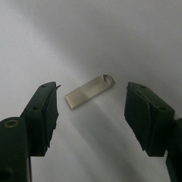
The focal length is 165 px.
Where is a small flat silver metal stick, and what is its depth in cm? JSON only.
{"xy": [90, 91], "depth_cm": 13.2}
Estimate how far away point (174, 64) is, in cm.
12.9
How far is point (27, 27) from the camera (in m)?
0.16
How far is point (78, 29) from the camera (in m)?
0.15
